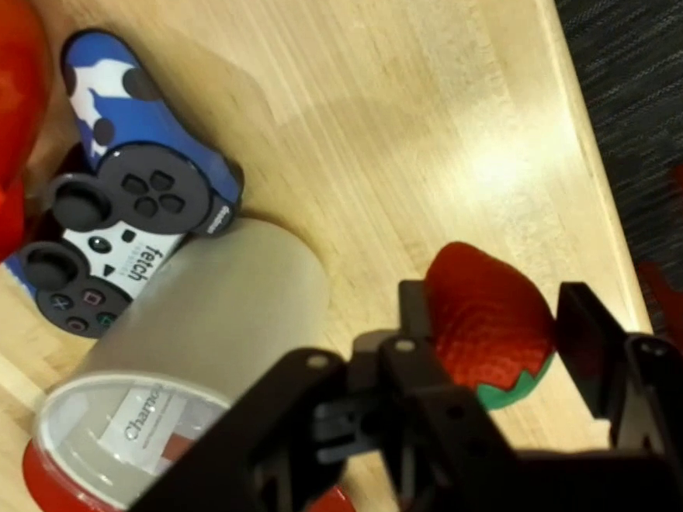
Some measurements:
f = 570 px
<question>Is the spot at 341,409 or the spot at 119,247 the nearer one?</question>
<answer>The spot at 341,409</answer>
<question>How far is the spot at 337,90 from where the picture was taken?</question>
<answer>~10.0 inches</answer>
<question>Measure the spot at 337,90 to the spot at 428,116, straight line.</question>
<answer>~1.7 inches</answer>
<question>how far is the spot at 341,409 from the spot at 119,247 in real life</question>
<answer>~8.0 inches</answer>
